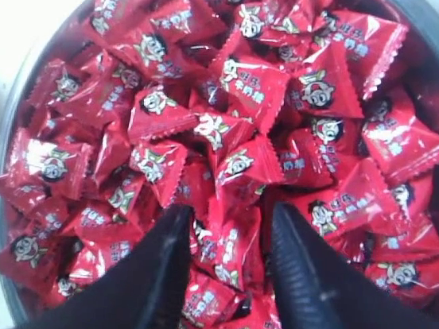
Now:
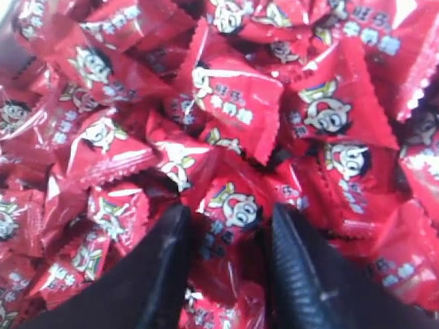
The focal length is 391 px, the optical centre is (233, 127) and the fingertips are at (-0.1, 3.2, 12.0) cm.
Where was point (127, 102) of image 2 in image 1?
[172, 78]
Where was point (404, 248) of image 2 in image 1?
[361, 189]
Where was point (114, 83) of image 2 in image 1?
[166, 61]
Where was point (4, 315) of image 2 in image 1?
[37, 250]
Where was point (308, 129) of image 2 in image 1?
[303, 104]
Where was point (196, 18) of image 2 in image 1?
[227, 25]
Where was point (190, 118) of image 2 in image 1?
[214, 99]
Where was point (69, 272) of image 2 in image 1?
[99, 214]
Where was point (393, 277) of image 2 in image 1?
[353, 207]
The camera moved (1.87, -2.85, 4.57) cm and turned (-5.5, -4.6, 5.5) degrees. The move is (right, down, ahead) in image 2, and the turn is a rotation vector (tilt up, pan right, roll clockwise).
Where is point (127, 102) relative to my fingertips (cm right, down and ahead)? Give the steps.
Same point in image 1: (172, 78)
Lens distortion: small
With the camera's turn undone = (172, 78) rotated by (5.5, 4.6, -5.5) degrees = (197, 45)
Disparity in x = 197 − 127 = 70 px
Pixels from centre = 197 − 233 = -36 px
Depth = (focal length × move right − pixels from centre × move ahead) / disparity = (391 × 1.87 − (-36) × 4.57) / 70 = (731.17 − (-164.52)) / 70 = 895.69 / 70 = 12.8 cm
Right of the camera = (x − centre x) × depth / focal length = (127 − 233) × 12.8 / 391 = -3.5 cm
Down from the camera = (y − centre y) × depth / focal length = (102 − 127) × 12.8 / 391 = -0.8 cm
From the fingertips = (right, down, depth) − fingertips = (-3.5, -0.8, 12.8) − (-0.1, 3.2, 12.0) = (-3.4, -4.0, 0.8) cm
Between the fingers? no
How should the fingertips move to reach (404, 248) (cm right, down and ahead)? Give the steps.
Same point in image 1: (361, 189)
Lens distortion: small
With the camera's turn undone = (361, 189) rotated by (5.5, 4.6, -5.5) degrees = (399, 138)
Disparity in y = 138 − 248 = -110 px
Pixels from centre = 138 − 127 = 11 px
Depth = (focal length × move down − pixels from centre × move ahead) / disparity = (391 × (-2.85) − 11 × 4.57) / (-110) = (-1114.35 − 50.27) / (-110) = -1164.62 / (-110) = 10.6 cm
Right of the camera = (x − centre x) × depth / focal length = (404 − 233) × 10.6 / 391 = 4.6 cm
Down from the camera = (y − centre y) × depth / focal length = (248 − 127) × 10.6 / 391 = 3.3 cm
From the fingertips = (right, down, depth) − fingertips = (4.6, 3.3, 10.6) − (-0.1, 3.2, 12.0) = (4.7, 0.1, -1.4) cm
Between the fingers? maybe
